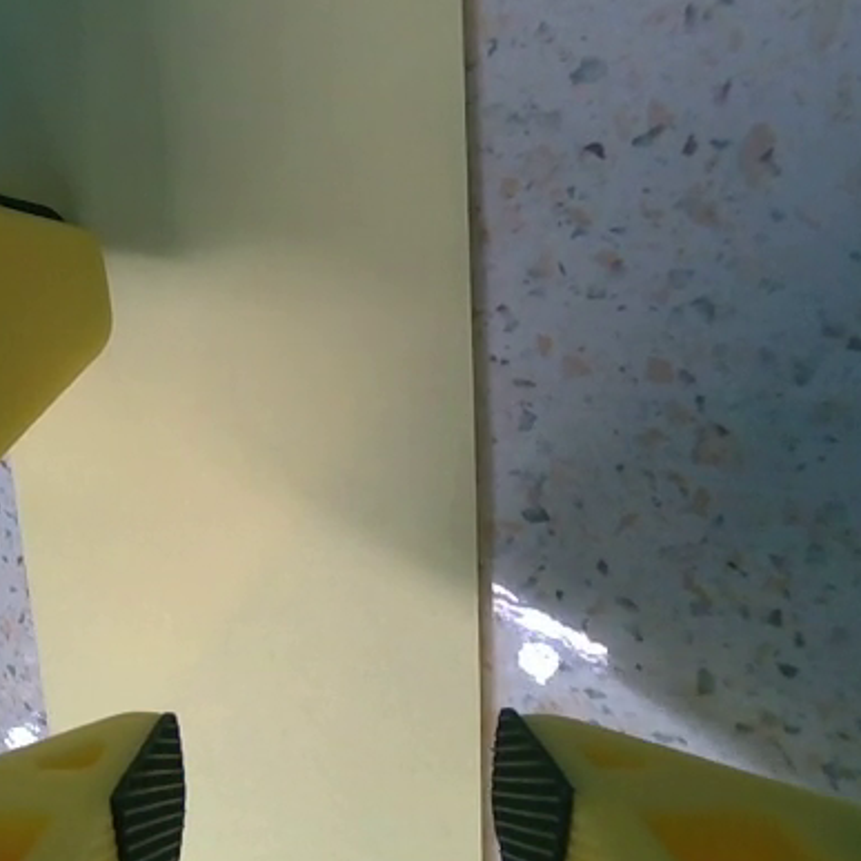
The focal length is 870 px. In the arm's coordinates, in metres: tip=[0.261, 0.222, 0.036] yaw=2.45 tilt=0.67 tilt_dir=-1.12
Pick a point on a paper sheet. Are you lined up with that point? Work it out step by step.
Paper sheet: at (212, 72)
Where the gripper would land if lowered vertically: (465, 654)
Gap right in the image ~ -0.040 m
Gap up in the image ~ 0.078 m
Image right, in the arm's axes = (cos(yaw), sin(yaw)) = (cos(2.45), sin(2.45)) = (-0.770, 0.638)
Image up, in the arm's axes = (-sin(yaw), cos(yaw)) = (-0.638, -0.770)
Move = gap right * image right + gap up * image up = -0.040 * (-0.770, 0.638) + 0.078 * (-0.638, -0.770) = (-0.019, -0.086) m
Target = tip + move = (0.261, 0.222) + (-0.019, -0.086) = (0.242, 0.136) m
Length of the move = sqrt((-0.019)**2 + (-0.086)**2) = 0.088 m
Lined up (within 0.02 m)? 0.088 >= 0.02, so no
